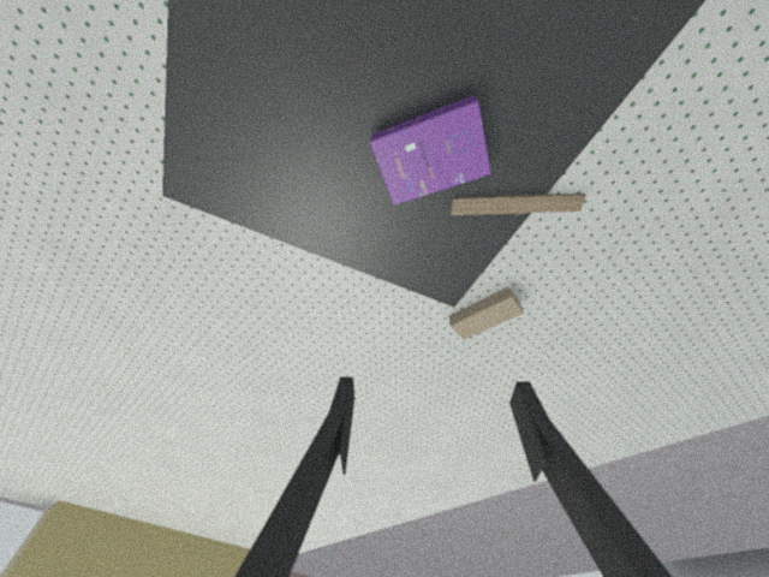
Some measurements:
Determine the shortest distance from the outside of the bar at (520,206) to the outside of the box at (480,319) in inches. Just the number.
3
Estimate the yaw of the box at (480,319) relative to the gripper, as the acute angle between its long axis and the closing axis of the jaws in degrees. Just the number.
38
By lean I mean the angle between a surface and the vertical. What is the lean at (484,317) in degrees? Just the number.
89
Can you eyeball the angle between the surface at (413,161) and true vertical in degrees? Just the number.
90
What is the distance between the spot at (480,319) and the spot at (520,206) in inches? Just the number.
5
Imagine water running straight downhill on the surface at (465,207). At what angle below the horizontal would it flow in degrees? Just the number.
0
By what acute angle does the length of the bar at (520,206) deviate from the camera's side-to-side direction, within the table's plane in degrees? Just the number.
3
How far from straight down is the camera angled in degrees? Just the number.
40
